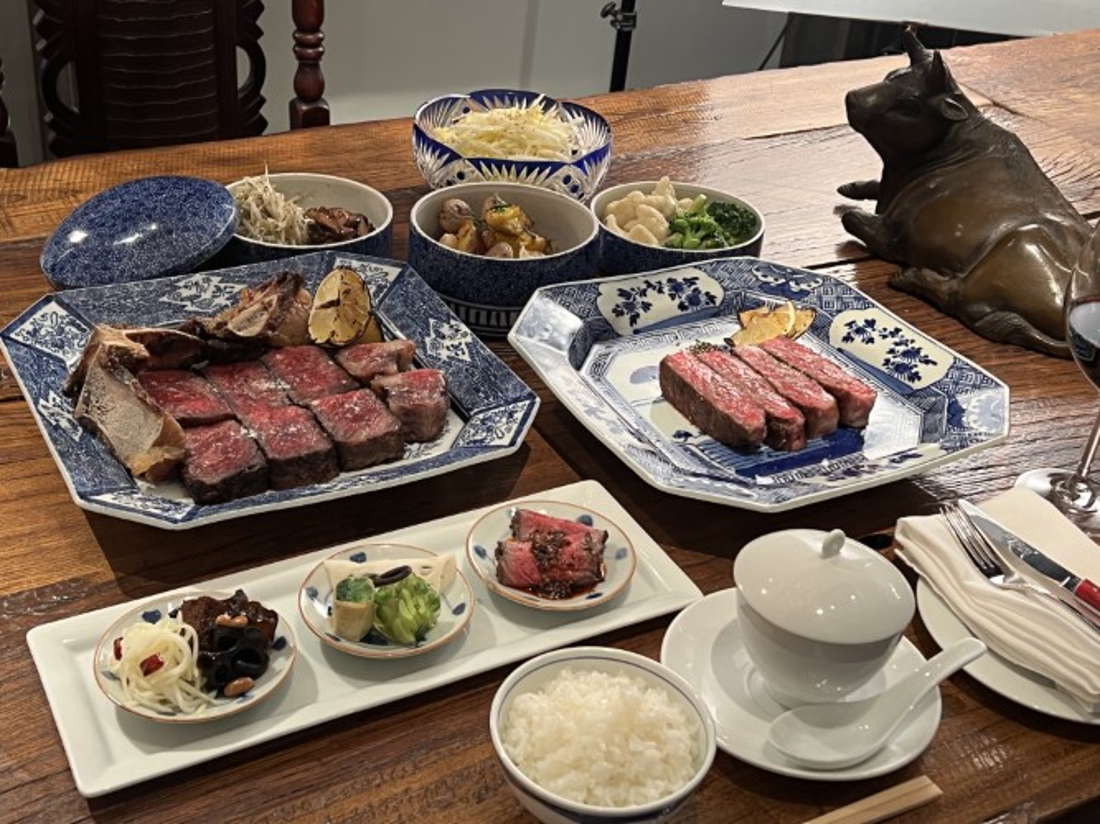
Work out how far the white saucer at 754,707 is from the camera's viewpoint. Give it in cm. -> 95.1 cm
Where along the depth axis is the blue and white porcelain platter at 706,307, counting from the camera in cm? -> 131.4 cm
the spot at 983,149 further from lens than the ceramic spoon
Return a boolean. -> true
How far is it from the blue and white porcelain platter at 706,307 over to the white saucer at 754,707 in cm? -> 42.8 cm
